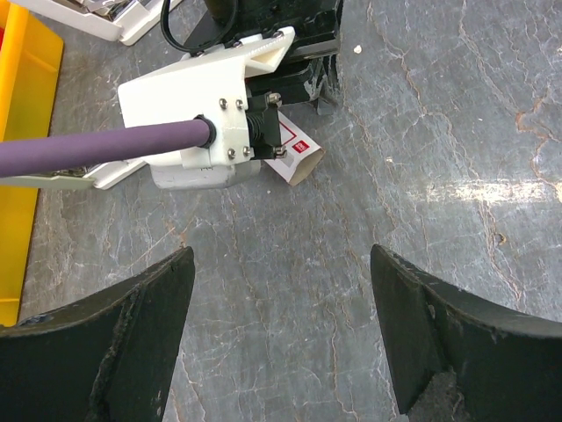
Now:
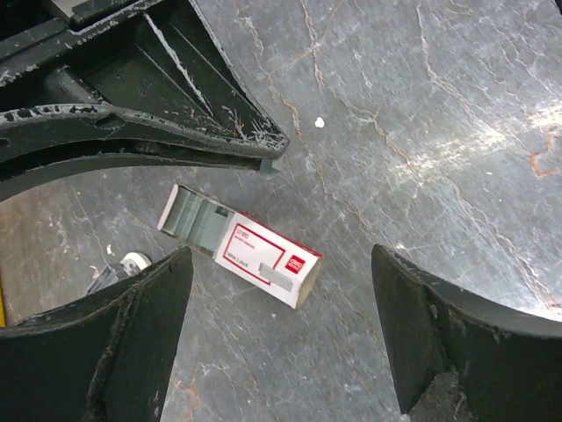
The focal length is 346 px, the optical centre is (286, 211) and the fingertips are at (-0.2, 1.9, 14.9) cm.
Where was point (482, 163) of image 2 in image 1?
[477, 110]
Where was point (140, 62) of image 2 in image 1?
out of view
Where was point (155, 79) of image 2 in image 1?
out of view
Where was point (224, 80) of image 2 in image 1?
out of view
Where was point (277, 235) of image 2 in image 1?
[295, 125]
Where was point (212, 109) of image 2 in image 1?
out of view
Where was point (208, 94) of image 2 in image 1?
out of view
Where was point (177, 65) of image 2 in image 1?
out of view
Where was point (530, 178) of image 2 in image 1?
[511, 130]
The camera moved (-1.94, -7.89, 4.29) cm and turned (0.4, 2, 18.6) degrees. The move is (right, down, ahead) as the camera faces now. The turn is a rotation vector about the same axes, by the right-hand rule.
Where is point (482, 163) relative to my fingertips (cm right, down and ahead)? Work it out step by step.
In image 1: (477, 110)
Lens distortion: small
Without the rotation = (477, 110) rotated by (-0.4, -2, -18.6) degrees = (421, 62)
Disparity in y = 62 - 163 = -101 px
Pixels from centre = 62 - 211 = -149 px
Depth = (focal length × move down - pixels from centre × move ahead) / disparity = (346 × (-7.89) - (-149) × 4.29) / (-101) = (-2729.94 - (-639.21)) / (-101) = -2090.73 / (-101) = 20.7 cm
Right of the camera ≈ 11.9 cm
Down from the camera ≈ -2.9 cm
Offset = (right, down, depth) - fingertips = (11.9, -2.9, 20.7) - (-0.2, 1.9, 14.9) = (12.1, -4.8, 5.8) cm
Would closing now pinch that exact spot? no
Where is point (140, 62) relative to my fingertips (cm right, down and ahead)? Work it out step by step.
In image 1: out of view, so can't triangulate
Depth by eye ≈ 13.4 cm
Right of the camera = (x - centre x) × depth / focal length = (140 - 286) × 13.4 / 346 = -5.7 cm
Down from the camera = (y - centre y) × depth / focal length = (62 - 211) × 13.4 / 346 = -5.8 cm
Offset = (right, down, depth) - fingertips = (-5.7, -5.8, 13.4) - (-0.2, 1.9, 14.9) = (-5.5, -7.7, -1.5) cm
Would closing now pinch that exact spot? no
